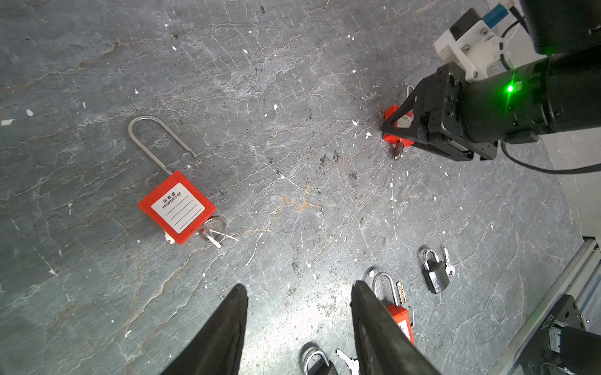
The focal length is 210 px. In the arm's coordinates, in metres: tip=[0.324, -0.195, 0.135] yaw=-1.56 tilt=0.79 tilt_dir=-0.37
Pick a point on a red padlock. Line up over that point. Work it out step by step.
Red padlock: at (178, 207)
Where the gripper would land: (253, 265)
Error right in the picture ~ -0.067 m
Error up in the picture ~ 0.048 m
Picture right, in the arm's axes = (cos(yaw), sin(yaw)) = (cos(-1.56), sin(-1.56)) = (0.011, -1.000)
Picture up, in the arm's axes = (-sin(yaw), cos(yaw)) = (1.000, 0.011)
Move = error right * picture right + error up * picture up = -0.067 * (0.011, -1.000) + 0.048 * (1.000, 0.011) = (0.047, 0.068) m
Target = tip + move = (0.324, -0.195) + (0.047, 0.068) = (0.371, -0.127) m
Distance to move = sqrt(0.047**2 + 0.068**2) = 0.083 m
Lined up before moving (within 0.02 m)? 0.083 >= 0.02, so no
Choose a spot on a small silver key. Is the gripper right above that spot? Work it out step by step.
Small silver key: at (449, 268)
Where the gripper would land: (253, 265)
Error right in the picture ~ 0.277 m
Error up in the picture ~ -0.017 m
Picture right, in the arm's axes = (cos(yaw), sin(yaw)) = (cos(-1.56), sin(-1.56)) = (0.011, -1.000)
Picture up, in the arm's axes = (-sin(yaw), cos(yaw)) = (1.000, 0.011)
Move = error right * picture right + error up * picture up = 0.277 * (0.011, -1.000) + (-0.017) * (1.000, 0.011) = (-0.014, -0.277) m
Target = tip + move = (0.324, -0.195) + (-0.014, -0.277) = (0.310, -0.472) m
Distance to move = sqrt((-0.014)**2 + (-0.277)**2) = 0.277 m
Lined up (within 0.02 m)? 0.277 >= 0.02, so no
